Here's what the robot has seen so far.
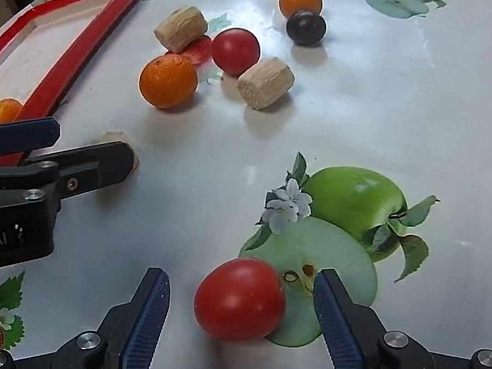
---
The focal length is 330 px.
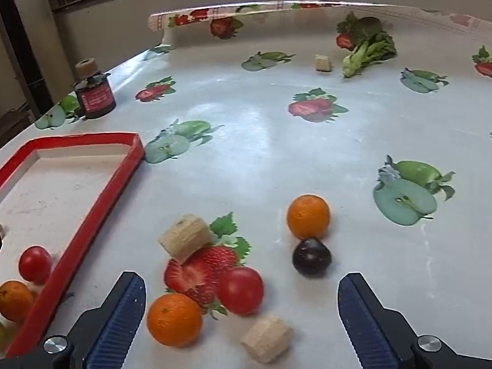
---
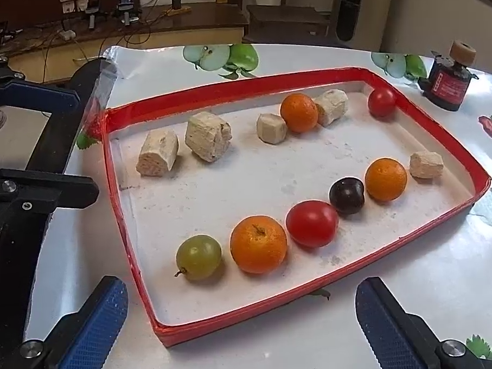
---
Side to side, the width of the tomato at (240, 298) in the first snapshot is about 3.2 centimetres.
